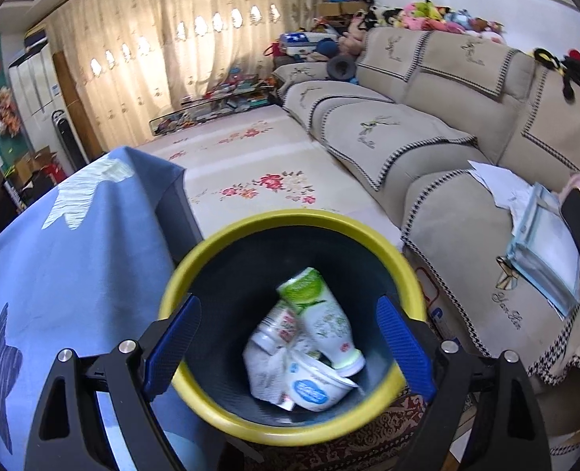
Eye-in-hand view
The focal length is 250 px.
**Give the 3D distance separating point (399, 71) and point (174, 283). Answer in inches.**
Looks like 66.7 in.

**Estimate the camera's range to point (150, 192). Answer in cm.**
40.4 cm or so.

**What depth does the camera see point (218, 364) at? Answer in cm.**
Around 25.4 cm.

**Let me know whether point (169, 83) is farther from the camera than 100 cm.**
yes

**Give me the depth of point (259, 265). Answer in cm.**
Point (259, 265) sits about 29.6 cm away.

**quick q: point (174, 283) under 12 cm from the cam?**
no

